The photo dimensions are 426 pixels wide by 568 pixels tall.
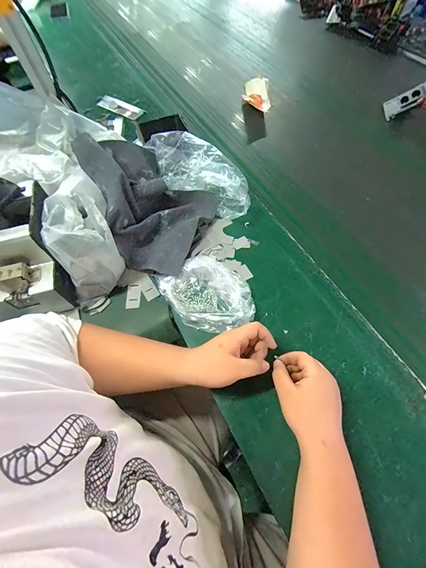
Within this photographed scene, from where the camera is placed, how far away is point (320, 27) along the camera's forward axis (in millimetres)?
1064

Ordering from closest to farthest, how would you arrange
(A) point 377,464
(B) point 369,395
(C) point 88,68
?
1. (A) point 377,464
2. (B) point 369,395
3. (C) point 88,68

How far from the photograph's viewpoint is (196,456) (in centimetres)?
46.7

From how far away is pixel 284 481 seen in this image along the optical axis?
361 millimetres

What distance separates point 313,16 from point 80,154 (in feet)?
3.981

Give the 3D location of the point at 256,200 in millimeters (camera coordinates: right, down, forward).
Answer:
(98, -188, 622)

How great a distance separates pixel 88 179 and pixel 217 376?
382mm

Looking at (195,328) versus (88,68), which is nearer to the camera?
(195,328)

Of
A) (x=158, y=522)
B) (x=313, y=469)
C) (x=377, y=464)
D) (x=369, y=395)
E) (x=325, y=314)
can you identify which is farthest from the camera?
(x=325, y=314)

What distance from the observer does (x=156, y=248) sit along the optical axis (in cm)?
54.1

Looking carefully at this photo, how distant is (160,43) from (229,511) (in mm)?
1457

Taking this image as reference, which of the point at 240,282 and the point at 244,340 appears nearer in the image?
the point at 244,340

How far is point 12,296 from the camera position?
0.434 metres

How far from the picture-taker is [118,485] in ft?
0.764

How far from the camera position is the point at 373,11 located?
102.4 cm

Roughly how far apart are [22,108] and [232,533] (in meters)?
0.868

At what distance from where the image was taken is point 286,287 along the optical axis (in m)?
0.512

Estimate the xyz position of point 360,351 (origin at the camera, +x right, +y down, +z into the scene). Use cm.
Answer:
(24.0, 11.0, 44.7)

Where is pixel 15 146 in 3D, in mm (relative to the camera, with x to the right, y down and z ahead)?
(-425, -297, 592)

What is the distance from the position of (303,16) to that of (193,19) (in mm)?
448

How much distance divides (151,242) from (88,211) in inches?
5.74

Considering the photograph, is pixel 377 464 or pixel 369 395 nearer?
pixel 377 464

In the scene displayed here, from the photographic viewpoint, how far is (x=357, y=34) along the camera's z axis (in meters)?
1.014
